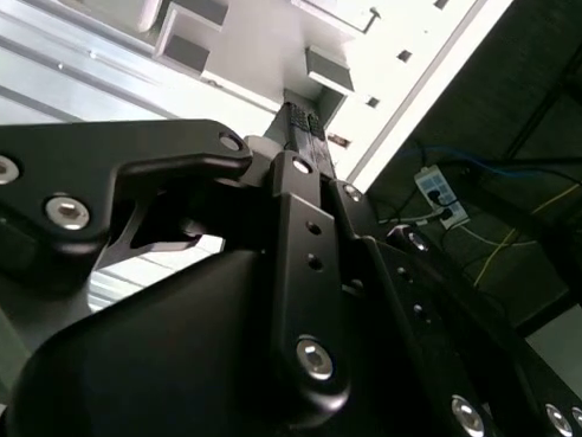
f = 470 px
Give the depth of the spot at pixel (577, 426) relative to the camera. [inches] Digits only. 3.8
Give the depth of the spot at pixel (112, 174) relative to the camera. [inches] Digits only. 3.4
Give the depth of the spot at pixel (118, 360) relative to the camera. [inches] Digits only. 2.4
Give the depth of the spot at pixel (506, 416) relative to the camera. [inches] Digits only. 3.9
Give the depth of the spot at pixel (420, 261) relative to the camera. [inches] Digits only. 4.9
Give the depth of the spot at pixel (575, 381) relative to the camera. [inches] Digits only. 62.1
